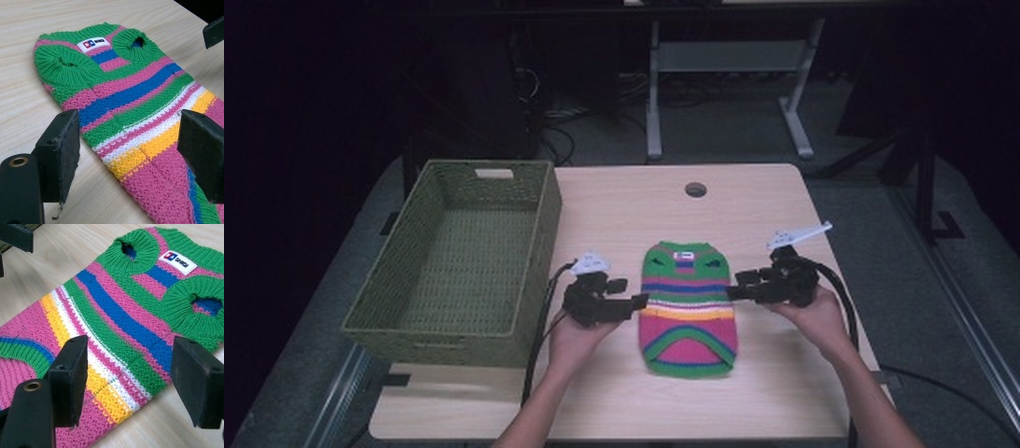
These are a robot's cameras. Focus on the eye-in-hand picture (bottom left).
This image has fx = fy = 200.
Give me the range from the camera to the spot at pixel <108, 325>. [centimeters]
18.0 cm.
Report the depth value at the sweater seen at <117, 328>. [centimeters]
17.5 cm.
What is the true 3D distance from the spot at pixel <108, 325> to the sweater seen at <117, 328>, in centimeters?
1.0 cm.
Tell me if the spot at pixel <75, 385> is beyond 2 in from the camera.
Yes.
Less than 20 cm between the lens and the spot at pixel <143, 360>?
Yes.
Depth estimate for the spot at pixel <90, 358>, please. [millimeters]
169 mm.
